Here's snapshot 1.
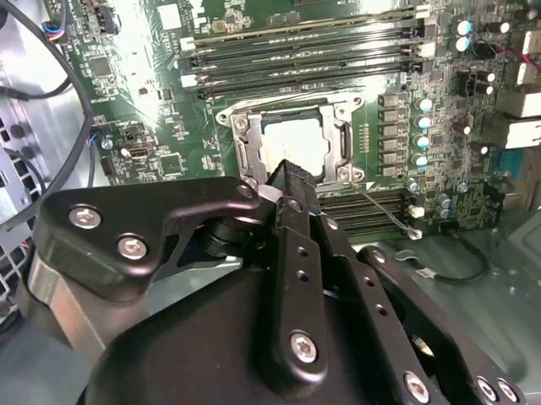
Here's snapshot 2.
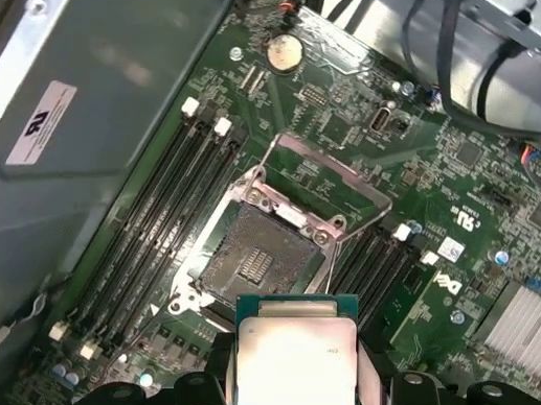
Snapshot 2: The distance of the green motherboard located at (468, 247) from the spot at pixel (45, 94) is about 0.23 m.
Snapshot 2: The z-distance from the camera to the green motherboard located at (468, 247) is 0.25 m.
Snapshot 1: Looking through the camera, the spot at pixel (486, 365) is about 0.09 m away.
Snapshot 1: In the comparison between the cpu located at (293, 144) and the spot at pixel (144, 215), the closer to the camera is the spot at pixel (144, 215).
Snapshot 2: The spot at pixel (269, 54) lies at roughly 0.23 m from the camera.
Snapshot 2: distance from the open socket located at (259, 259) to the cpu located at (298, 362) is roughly 0.10 m
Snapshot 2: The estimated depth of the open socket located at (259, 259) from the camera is 0.25 m.
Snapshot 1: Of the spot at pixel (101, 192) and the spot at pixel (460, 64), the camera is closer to the spot at pixel (101, 192).
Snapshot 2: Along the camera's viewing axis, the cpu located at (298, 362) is 0.15 m out.
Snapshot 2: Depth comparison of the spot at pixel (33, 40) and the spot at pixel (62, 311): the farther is the spot at pixel (62, 311).
